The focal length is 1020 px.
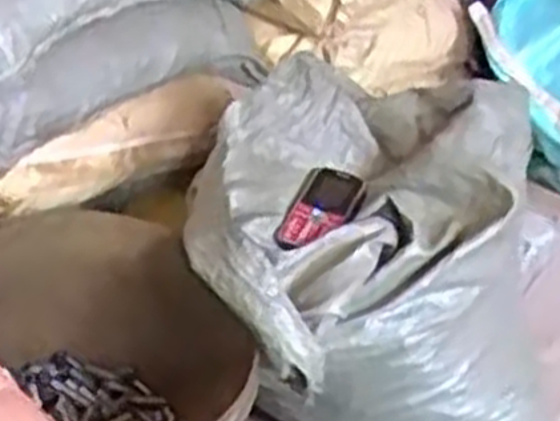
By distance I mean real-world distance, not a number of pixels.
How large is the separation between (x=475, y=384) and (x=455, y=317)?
82 millimetres

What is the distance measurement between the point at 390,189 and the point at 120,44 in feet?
1.034

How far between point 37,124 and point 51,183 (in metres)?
0.067

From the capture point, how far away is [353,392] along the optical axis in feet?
3.111

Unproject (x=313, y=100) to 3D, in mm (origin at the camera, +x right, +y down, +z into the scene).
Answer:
(33, -109, 1009)

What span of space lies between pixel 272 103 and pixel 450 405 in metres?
0.345

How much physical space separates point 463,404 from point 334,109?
0.322 meters

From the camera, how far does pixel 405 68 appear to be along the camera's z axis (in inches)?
54.45

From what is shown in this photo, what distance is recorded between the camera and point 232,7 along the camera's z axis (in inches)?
47.77

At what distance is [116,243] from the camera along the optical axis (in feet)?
3.045

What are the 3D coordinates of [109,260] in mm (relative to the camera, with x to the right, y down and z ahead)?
(-155, 45, 936)

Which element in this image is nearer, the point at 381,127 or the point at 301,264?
the point at 301,264

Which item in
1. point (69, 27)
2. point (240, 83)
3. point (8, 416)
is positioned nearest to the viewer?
point (8, 416)

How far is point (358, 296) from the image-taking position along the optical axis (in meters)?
0.912

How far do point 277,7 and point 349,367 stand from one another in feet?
1.757

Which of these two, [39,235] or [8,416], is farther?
[39,235]

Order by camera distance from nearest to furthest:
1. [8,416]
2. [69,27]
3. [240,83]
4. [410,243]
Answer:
[8,416] < [410,243] < [69,27] < [240,83]

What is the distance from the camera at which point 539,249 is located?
4.894 feet

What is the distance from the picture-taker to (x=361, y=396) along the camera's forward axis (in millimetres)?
950

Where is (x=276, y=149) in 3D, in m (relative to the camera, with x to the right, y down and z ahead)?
(-0.004, -0.060, 1.017)

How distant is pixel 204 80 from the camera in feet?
4.004

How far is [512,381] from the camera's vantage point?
1.026 meters
